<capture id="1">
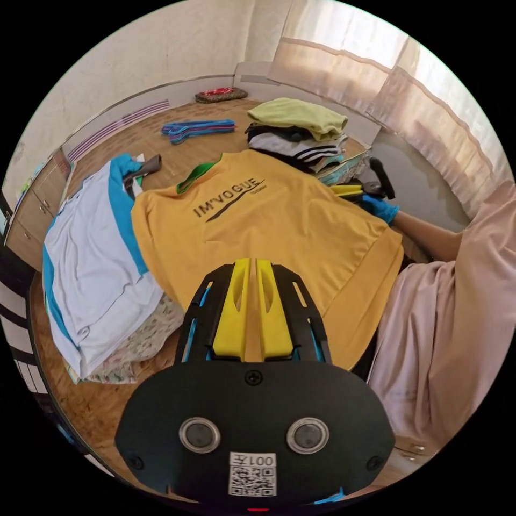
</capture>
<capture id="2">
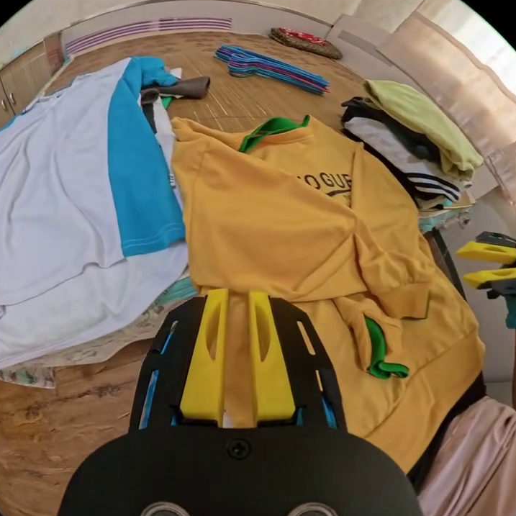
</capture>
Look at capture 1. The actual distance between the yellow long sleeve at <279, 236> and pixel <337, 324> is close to eight inches.
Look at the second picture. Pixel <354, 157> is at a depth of fifteen inches.
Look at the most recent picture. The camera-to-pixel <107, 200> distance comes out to eight inches.
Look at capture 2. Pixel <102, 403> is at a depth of nineteen inches.
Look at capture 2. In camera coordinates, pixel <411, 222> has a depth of thirteen inches.
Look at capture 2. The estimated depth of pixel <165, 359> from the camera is three inches.
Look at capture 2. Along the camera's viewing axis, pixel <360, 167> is fourteen inches out.
